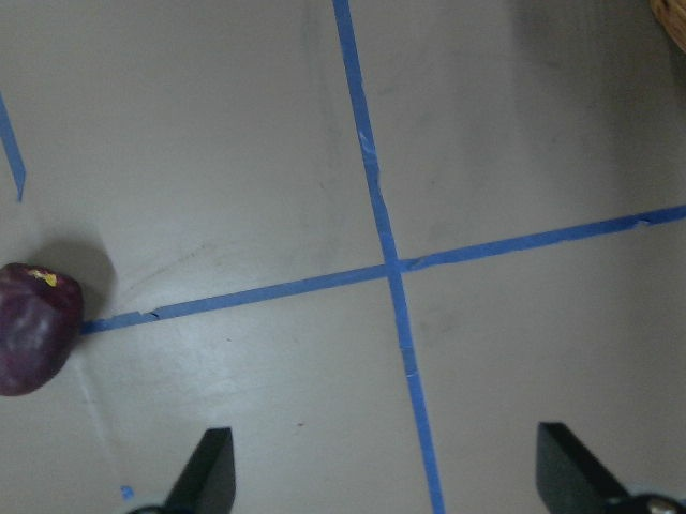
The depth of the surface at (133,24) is 13 inches.
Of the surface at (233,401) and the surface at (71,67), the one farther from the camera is the surface at (233,401).
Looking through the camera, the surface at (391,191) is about 14 inches away.
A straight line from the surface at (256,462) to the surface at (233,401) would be 2 inches long.
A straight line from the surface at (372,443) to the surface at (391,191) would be 8 inches long.
